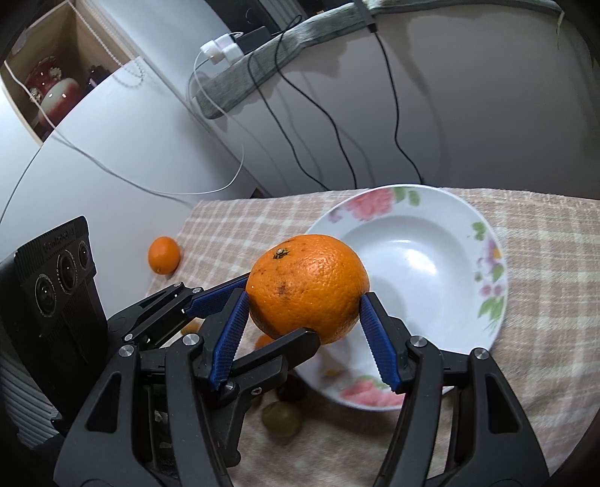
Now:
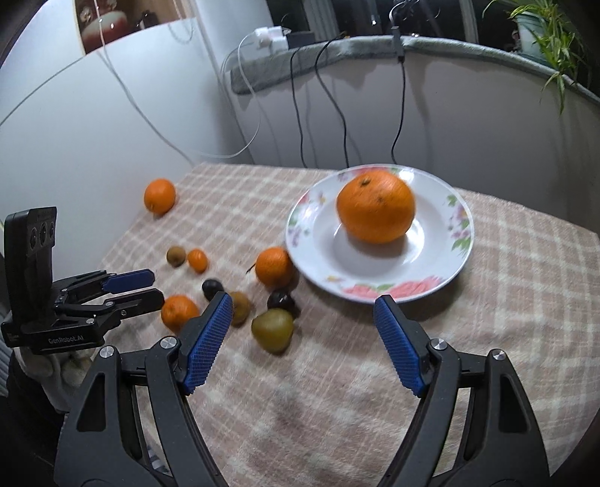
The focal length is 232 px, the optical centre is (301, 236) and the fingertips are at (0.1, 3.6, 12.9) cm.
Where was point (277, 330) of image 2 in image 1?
[284, 424]
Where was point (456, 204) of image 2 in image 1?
[485, 237]
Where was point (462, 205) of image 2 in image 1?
[493, 237]
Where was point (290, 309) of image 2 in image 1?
[298, 403]
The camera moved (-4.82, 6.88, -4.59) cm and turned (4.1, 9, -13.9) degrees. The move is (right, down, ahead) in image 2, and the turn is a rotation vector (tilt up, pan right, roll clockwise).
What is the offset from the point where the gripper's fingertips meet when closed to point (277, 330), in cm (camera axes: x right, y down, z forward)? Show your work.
Same point in image 1: (284, 424)
Lens distortion: too large to triangulate
Estimated depth ≈ 15.6 cm
Right of the camera ≈ -1.8 cm
Down from the camera ≈ 6.8 cm
Offset = (right, down, depth) − fingertips = (-1.8, 6.8, 15.6) − (0.1, 3.6, 12.9) = (-1.9, 3.2, 2.7) cm
Would the fingertips close on that exact spot? no
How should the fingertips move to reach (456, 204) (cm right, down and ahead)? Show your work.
Same point in image 1: (485, 237)
Lens distortion: too large to triangulate
Estimated depth ≈ 18.9 cm
Right of the camera ≈ 15.2 cm
Down from the camera ≈ -3.1 cm
Offset = (right, down, depth) − fingertips = (15.2, -3.1, 18.9) − (0.1, 3.6, 12.9) = (15.1, -6.7, 6.0) cm
Would the fingertips close on that exact spot? no
